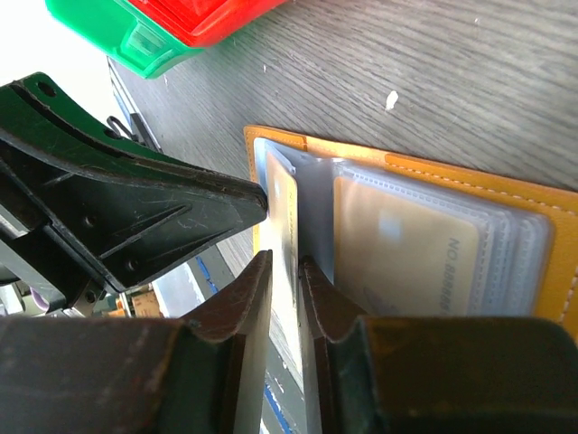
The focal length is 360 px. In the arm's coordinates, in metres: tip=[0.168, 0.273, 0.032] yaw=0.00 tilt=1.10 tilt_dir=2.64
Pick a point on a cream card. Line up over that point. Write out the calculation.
Cream card: at (284, 218)
Where the gripper would land: (290, 257)
Offset right in the image ≈ -0.006 m
Offset up in the image ≈ 0.016 m
Image right, in the arm's axes = (cos(yaw), sin(yaw)) = (cos(0.00), sin(0.00)) = (1.000, 0.000)
Image up, in the arm's axes = (-sin(yaw), cos(yaw)) = (0.000, 1.000)
Move = offset right * image right + offset up * image up = -0.006 * (1.000, 0.000) + 0.016 * (0.000, 1.000) = (-0.006, 0.016) m
Goal = tip + move = (0.168, 0.273) + (-0.006, 0.016) = (0.162, 0.289) m
Distance to move = sqrt((-0.006)^2 + 0.016^2) = 0.017 m
Lined up before moving (within 0.02 m)? 0.017 < 0.02, so yes
